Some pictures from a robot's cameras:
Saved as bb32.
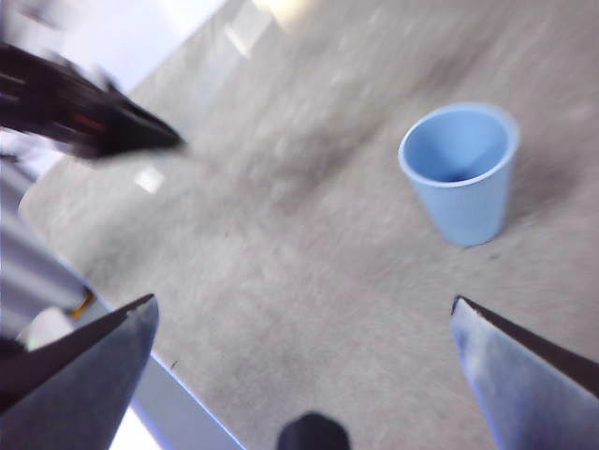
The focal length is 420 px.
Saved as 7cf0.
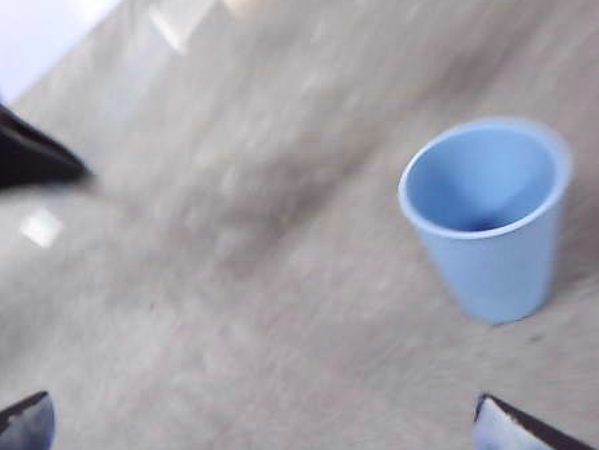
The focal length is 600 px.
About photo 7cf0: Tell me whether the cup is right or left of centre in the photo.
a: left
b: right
b: right
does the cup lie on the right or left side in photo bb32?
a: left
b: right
b: right
